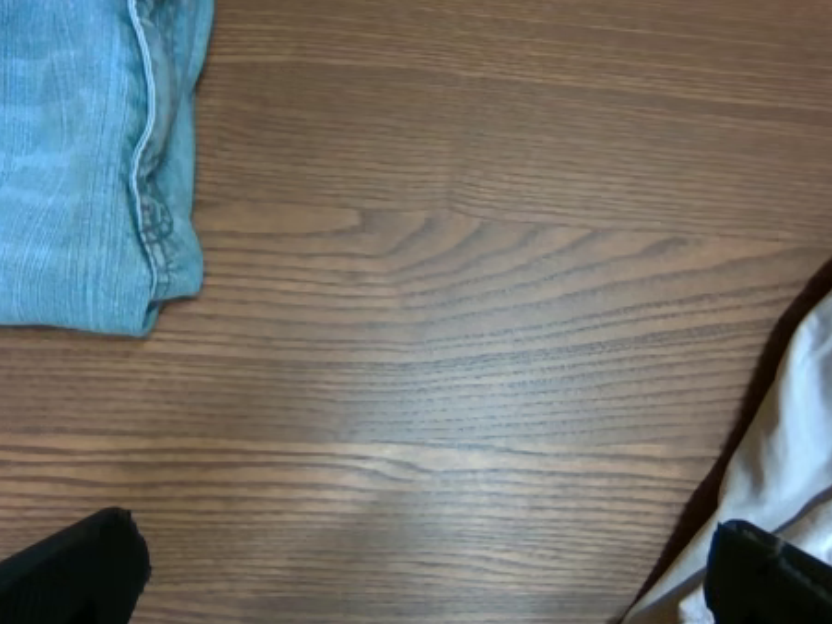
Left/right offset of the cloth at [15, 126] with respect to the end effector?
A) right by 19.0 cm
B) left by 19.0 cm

B

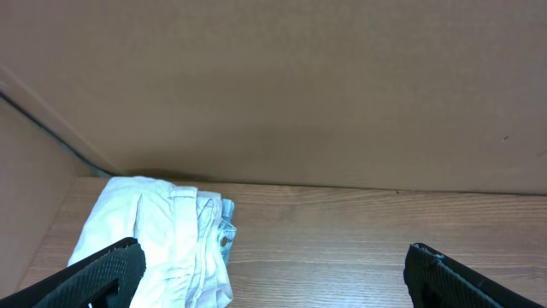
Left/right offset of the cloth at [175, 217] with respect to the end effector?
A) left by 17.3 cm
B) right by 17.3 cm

A

